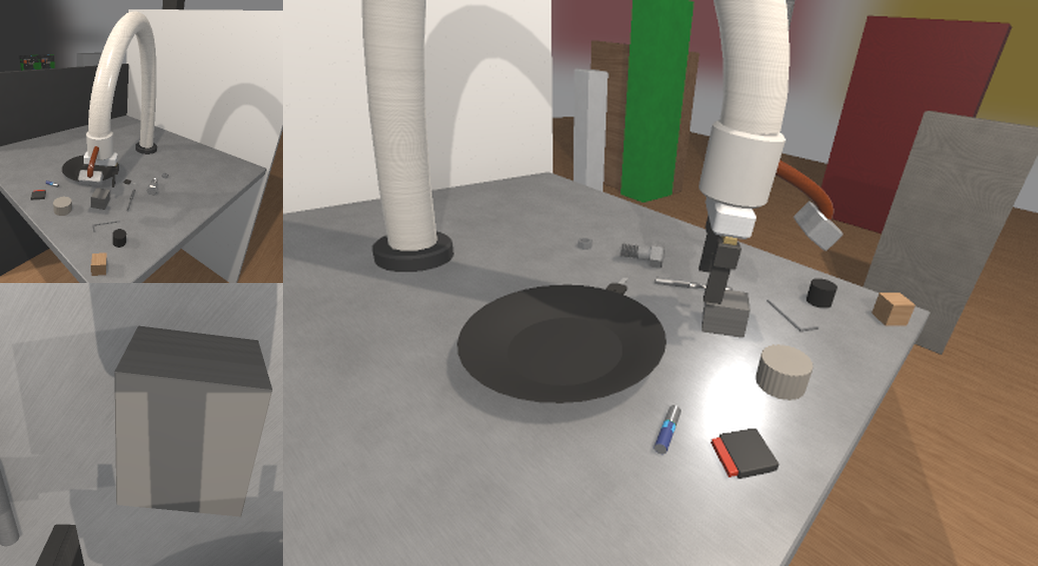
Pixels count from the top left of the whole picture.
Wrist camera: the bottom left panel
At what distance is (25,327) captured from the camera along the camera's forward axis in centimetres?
12.9

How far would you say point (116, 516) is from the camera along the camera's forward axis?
0.571 feet

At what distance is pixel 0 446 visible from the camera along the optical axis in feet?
0.525

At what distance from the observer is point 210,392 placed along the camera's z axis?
91 millimetres

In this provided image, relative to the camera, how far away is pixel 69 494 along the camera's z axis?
0.170 meters

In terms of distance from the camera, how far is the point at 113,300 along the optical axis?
118mm

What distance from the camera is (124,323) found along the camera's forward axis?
0.122 m

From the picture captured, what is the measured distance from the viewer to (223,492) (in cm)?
10.9

